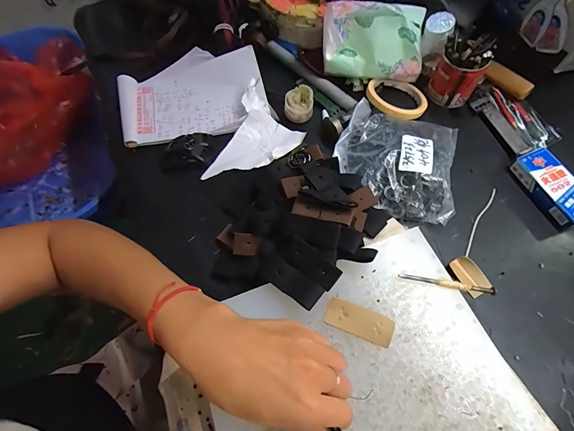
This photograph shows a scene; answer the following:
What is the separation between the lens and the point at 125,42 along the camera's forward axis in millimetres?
666

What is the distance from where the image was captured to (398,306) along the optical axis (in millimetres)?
303

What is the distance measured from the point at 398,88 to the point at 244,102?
10.07 inches

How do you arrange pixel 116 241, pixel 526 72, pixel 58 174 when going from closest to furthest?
pixel 116 241, pixel 526 72, pixel 58 174

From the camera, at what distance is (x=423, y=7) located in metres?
0.452

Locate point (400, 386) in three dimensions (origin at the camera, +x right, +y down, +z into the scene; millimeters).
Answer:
(100, 151, 272)

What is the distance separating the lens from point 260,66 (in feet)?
1.664

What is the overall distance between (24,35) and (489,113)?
40.89 inches

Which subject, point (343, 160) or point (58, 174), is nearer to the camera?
point (343, 160)

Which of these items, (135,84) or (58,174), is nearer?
(135,84)

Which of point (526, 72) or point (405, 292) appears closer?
point (405, 292)

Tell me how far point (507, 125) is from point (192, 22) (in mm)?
527

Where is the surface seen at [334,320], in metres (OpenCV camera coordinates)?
(0.045, 0.101, 0.297)

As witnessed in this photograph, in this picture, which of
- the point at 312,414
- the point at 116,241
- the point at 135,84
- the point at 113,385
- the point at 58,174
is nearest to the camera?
the point at 312,414

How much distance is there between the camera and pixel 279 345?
0.706 feet

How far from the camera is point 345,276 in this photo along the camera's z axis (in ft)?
1.032

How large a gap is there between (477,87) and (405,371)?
437 millimetres

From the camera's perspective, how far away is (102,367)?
40.6cm

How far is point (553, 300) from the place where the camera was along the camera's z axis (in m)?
0.349

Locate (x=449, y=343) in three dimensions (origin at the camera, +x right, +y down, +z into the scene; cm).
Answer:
(15.1, 11.9, 28.7)

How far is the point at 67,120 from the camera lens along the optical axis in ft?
2.326

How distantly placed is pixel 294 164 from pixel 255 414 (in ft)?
0.971

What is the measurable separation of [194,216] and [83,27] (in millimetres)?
565
